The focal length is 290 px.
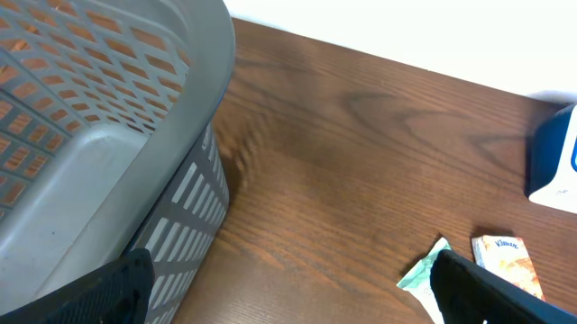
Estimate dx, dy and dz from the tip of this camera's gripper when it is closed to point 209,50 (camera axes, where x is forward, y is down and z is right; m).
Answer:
(0.053, -0.091, -0.040)

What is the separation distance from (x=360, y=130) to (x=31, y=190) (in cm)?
44.5

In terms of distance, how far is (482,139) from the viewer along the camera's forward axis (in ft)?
1.403

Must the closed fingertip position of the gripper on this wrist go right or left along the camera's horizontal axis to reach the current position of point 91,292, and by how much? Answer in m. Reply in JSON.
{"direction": "left", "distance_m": 0.047}

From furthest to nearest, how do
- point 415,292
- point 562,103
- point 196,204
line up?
1. point 562,103
2. point 415,292
3. point 196,204

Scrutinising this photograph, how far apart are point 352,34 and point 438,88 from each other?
160mm

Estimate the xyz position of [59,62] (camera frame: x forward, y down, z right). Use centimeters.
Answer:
(29.8, -10.3, -23.7)

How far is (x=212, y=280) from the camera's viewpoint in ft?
1.166

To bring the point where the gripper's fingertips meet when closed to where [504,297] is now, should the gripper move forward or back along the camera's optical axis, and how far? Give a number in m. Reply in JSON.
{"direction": "back", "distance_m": 0.030}

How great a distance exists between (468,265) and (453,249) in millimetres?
343

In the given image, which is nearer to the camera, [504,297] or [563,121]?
[504,297]

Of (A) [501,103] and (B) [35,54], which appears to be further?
(A) [501,103]

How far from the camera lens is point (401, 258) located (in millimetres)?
367

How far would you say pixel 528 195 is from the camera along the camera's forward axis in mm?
395

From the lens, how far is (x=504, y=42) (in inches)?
15.38

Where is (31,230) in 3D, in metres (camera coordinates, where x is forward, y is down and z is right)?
(0.363, 0.086, -0.324)

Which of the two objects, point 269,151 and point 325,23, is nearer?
point 269,151

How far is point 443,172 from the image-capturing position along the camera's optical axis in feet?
1.339

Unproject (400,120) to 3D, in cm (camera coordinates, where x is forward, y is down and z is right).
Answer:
(43.7, -6.4, 16.6)

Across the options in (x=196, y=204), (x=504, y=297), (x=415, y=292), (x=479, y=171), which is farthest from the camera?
(x=479, y=171)

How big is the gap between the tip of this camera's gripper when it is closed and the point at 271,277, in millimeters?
284

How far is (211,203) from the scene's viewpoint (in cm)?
28.9

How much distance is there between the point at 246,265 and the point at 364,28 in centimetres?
38.1

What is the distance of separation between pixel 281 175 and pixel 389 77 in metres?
0.235

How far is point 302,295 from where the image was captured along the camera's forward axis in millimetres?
351

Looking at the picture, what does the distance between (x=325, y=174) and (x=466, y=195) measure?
19.4 centimetres

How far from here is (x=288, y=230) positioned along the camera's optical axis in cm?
37.8
